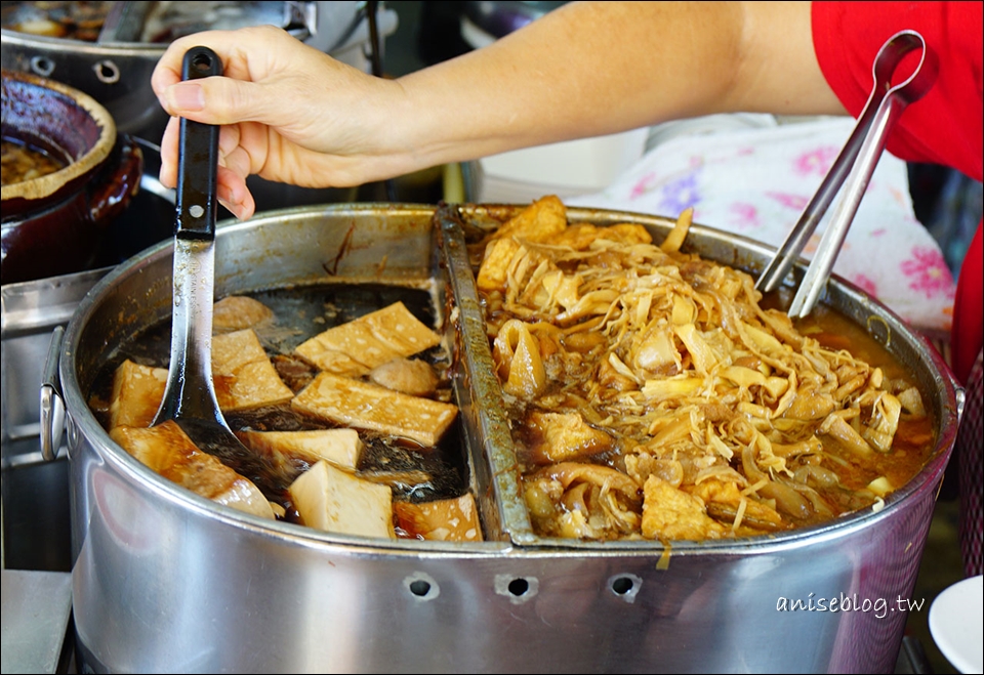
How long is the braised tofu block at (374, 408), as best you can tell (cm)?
9.7 cm.

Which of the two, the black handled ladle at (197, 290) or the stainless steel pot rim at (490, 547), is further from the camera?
The black handled ladle.

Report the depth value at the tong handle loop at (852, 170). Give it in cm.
96.6 cm.

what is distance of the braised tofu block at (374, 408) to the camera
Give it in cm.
89.1 cm.

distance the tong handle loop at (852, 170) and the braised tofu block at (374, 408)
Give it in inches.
14.4 in.

